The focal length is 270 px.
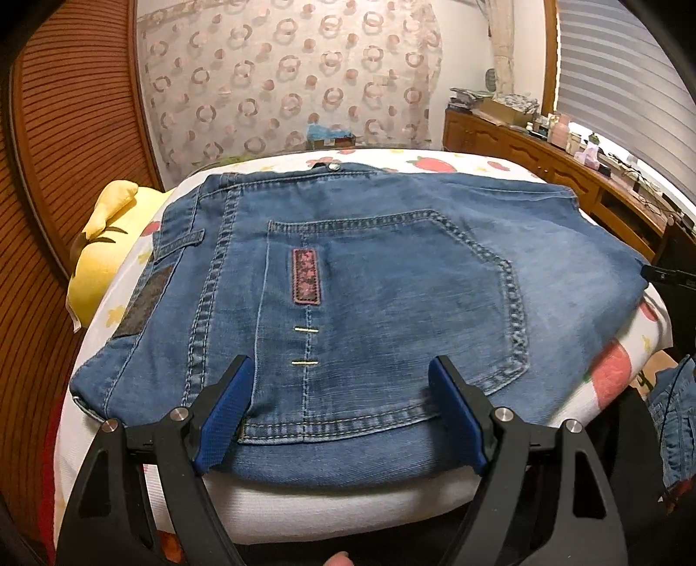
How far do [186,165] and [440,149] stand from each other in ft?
6.900

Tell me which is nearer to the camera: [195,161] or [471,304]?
[471,304]

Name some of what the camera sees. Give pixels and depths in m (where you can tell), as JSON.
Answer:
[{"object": "yellow plush toy", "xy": [105, 261]}, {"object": "white strawberry-print cushion", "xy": [326, 510], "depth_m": 0.086}]

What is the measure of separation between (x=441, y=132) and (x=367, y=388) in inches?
94.96

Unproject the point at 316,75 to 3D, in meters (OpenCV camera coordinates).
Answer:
(-0.174, -1.547, 1.455)

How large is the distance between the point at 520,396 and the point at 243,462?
0.127 meters

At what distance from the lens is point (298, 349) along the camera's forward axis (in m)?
0.126

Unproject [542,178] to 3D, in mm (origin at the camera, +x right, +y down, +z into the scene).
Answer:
(1123, -635, 1089)

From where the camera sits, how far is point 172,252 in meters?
0.186

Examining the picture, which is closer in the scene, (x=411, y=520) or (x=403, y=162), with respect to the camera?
(x=411, y=520)

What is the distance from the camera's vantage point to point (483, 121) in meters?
1.405

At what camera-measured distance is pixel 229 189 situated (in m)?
0.209

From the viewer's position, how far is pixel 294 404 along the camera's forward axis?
0.106 m

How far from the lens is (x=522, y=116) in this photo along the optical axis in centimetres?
118.2

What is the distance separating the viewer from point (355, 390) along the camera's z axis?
112 millimetres

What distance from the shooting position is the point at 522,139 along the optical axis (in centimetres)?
113.8

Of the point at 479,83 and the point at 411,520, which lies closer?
the point at 411,520
